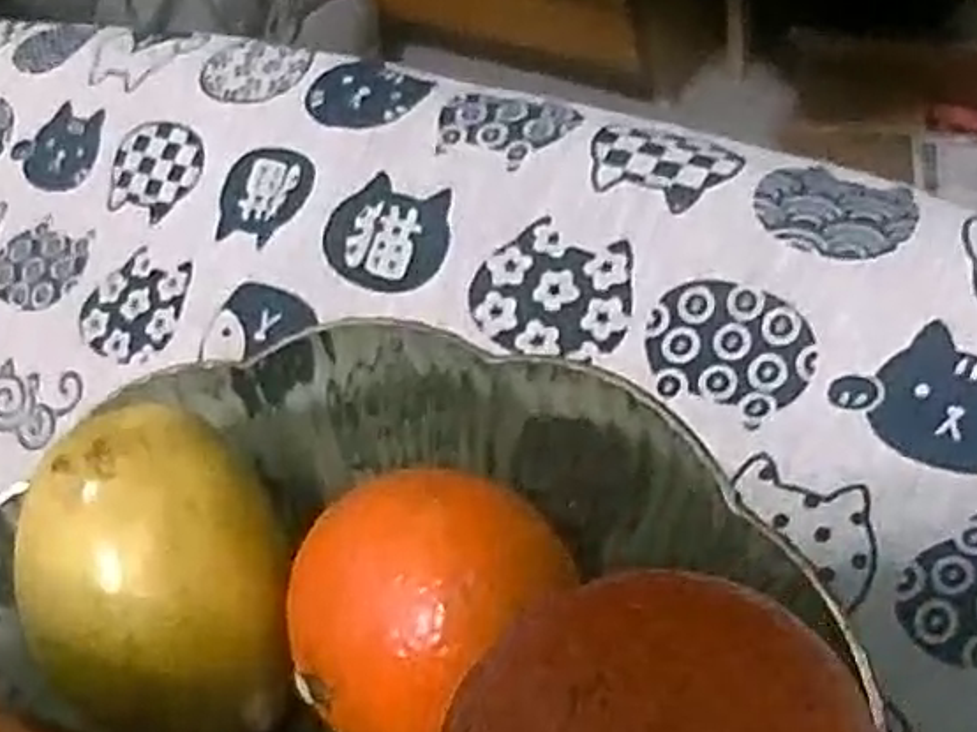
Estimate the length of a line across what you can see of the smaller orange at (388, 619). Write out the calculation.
True span ≈ 5.6 cm
Endpoints: (314, 709), (500, 485)
Apparent span = √((500 − 314)² + (709 − 485)²) = 291 px
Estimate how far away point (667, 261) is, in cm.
26.1
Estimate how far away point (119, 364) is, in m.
0.294
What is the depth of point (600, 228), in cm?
26.7
